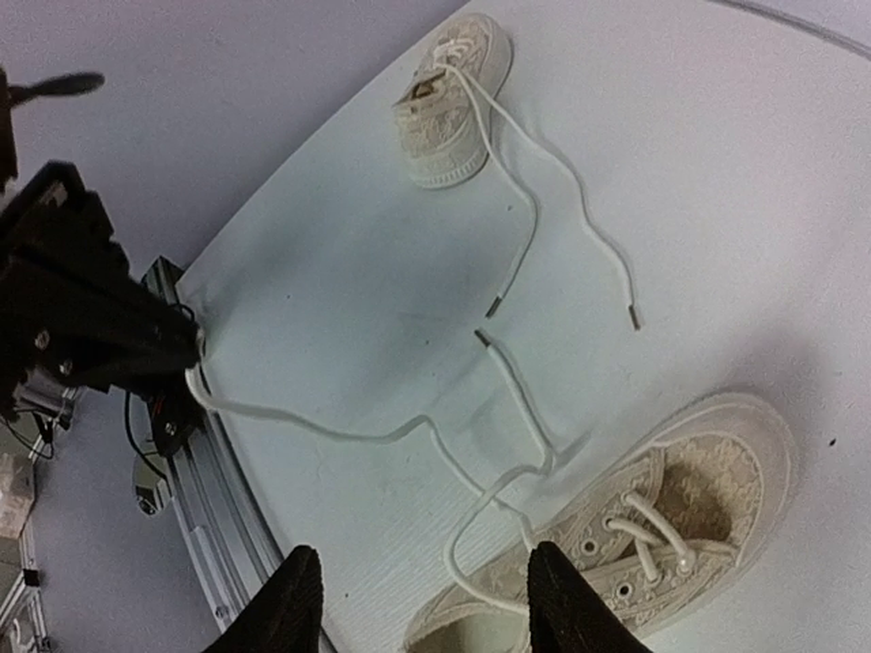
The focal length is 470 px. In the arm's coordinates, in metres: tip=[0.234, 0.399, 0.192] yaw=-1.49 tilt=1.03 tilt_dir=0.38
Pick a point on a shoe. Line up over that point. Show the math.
Shoe: pixel (682, 516)
Spot straight below the gripper: (574, 556)
Error right in the picture ≈ 0.064 m
Error up in the picture ≈ 0.013 m
Picture right, in the arm's axes = (cos(yaw), sin(yaw)) = (cos(-1.49), sin(-1.49)) = (0.081, -0.997)
Picture up, in the arm's axes = (-sin(yaw), cos(yaw)) = (0.997, 0.081)
Move = error right × picture right + error up × picture up = 0.064 × (0.081, -0.997) + 0.013 × (0.997, 0.081) = (0.018, -0.063) m
New position = tip + move = (0.234, 0.399) + (0.018, -0.063) = (0.252, 0.336) m
Distance to move = √(0.018² + (-0.063)²) = 0.066 m
Lined up already (within 0.02 m)? 0.066 ≥ 0.02, so no
